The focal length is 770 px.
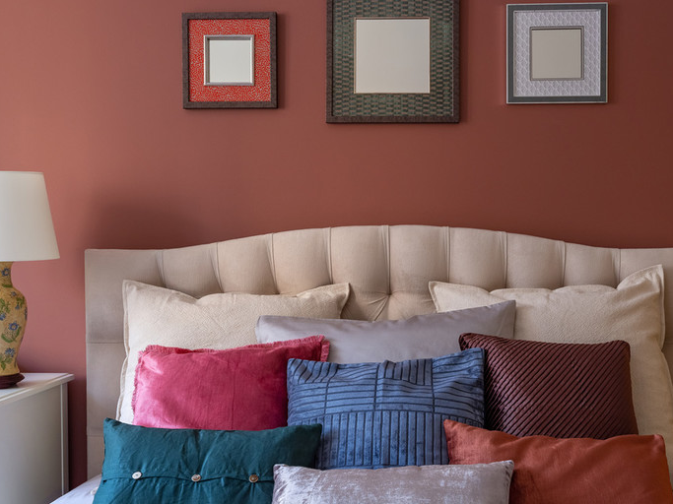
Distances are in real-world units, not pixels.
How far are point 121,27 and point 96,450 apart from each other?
1369 mm

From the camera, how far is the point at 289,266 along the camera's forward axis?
2411 mm

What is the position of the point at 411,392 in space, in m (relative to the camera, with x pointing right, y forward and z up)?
(0.18, 1.80, -0.33)

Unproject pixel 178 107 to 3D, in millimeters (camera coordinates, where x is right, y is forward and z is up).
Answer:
(-519, 2540, 476)

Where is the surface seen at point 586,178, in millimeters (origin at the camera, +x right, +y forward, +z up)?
(805, 2456, 236)

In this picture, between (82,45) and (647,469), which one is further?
(82,45)

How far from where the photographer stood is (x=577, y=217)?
8.07ft

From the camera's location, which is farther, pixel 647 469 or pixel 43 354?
pixel 43 354

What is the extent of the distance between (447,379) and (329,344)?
0.36 m

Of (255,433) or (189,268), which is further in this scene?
(189,268)

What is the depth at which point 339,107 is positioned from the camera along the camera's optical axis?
249 centimetres

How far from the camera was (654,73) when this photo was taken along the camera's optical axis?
7.98 ft

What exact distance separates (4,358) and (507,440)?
1467 mm

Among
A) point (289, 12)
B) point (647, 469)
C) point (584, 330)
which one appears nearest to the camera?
point (647, 469)

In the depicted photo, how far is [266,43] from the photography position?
8.22 feet

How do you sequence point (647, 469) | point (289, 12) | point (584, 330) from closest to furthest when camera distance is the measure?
point (647, 469), point (584, 330), point (289, 12)

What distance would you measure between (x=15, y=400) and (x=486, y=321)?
1346 mm

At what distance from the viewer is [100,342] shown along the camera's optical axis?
2.44 meters

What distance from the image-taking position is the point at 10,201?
2.23m

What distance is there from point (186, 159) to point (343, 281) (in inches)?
26.2

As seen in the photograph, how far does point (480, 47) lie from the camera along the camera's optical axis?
2.48 meters

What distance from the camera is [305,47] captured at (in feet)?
8.24

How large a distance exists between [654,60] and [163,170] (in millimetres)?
1630
